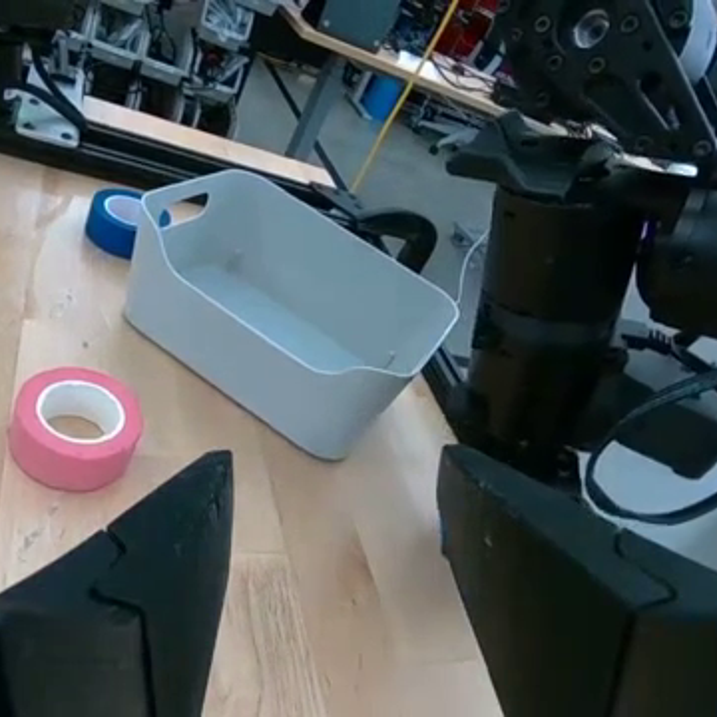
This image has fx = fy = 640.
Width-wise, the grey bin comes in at 19 cm.
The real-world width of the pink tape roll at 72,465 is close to 6 cm.
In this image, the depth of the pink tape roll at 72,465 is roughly 30 cm.
